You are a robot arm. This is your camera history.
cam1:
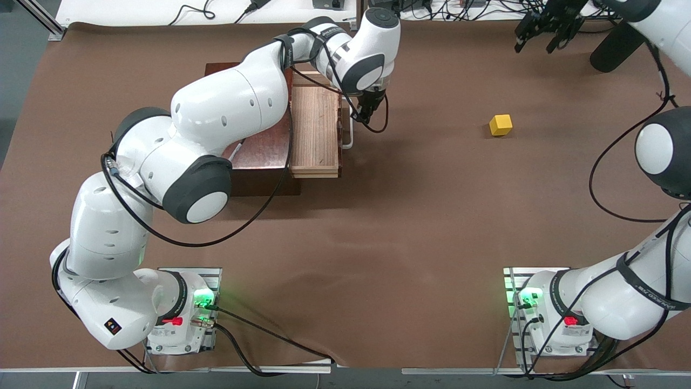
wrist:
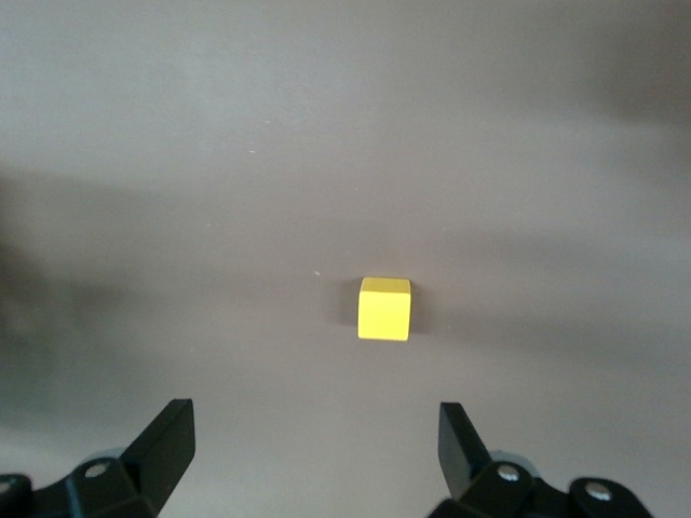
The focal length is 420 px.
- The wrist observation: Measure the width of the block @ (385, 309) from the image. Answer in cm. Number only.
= 5.1
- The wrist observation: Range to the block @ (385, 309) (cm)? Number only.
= 40.4
